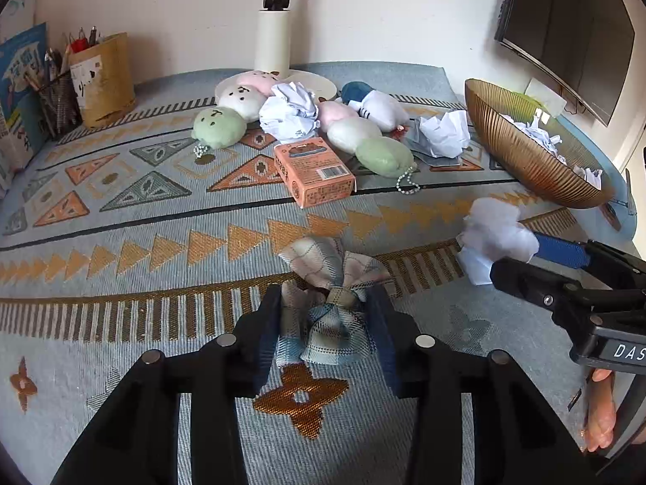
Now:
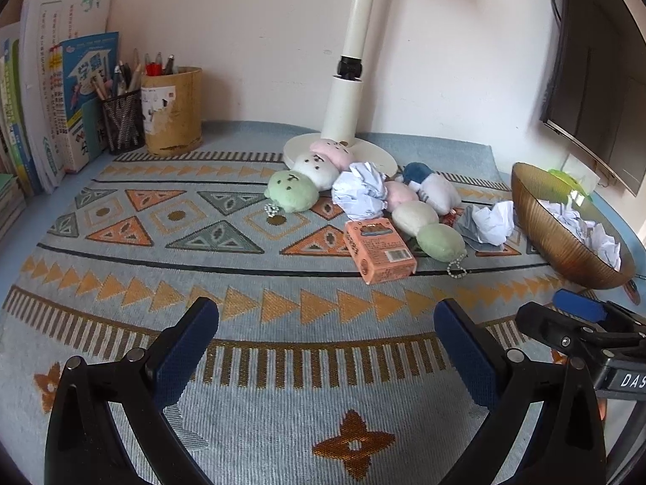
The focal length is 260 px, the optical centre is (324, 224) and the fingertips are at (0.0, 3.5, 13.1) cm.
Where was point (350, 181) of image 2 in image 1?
[276, 105]
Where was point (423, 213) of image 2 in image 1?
[362, 128]
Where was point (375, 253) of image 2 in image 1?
[305, 172]
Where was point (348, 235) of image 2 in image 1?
[277, 160]
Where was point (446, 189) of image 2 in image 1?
[390, 104]
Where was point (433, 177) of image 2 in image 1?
[374, 94]
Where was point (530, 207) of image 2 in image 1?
[488, 120]
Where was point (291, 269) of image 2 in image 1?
[218, 205]
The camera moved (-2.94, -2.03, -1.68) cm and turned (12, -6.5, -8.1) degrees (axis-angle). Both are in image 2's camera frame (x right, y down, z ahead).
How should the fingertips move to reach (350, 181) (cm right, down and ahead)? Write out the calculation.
In image 1: (276, 105)
Lens distortion: too large to triangulate
Depth by eye ≈ 23.2 cm
Right of the camera = (x − centre x) × depth / focal length = (350 − 324) × 23.2 / 260 = 2.3 cm
Down from the camera = (y − centre y) × depth / focal length = (181 − 224) × 23.2 / 260 = -3.8 cm
Offset = (right, down, depth) − fingertips = (2.3, -3.8, 23.2) − (0.0, 3.5, 13.1) = (2.3, -7.3, 10.1) cm
Would closing now pinch that exact spot? no
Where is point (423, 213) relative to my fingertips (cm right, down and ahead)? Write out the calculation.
In image 1: (362, 128)
Lens distortion: too large to triangulate
Depth by eye ≈ 23.4 cm
Right of the camera ≈ 9.5 cm
Down from the camera ≈ -1.1 cm
Offset = (right, down, depth) − fingertips = (9.5, -1.1, 23.4) − (0.0, 3.5, 13.1) = (9.5, -4.6, 10.3) cm
Would closing now pinch that exact spot? no
